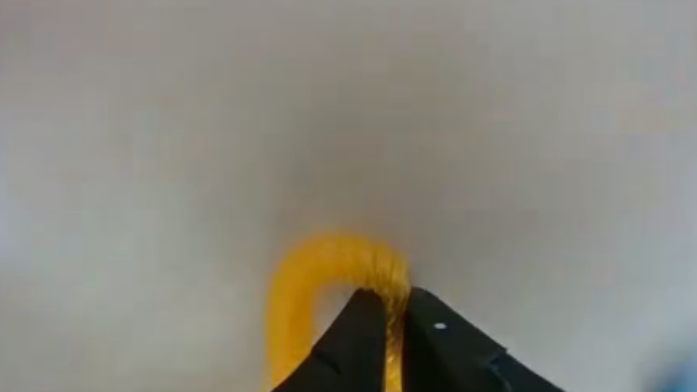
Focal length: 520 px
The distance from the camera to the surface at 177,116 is 11 centimetres.
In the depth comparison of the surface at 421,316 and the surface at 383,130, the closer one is the surface at 421,316.
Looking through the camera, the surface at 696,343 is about 12 centimetres away.
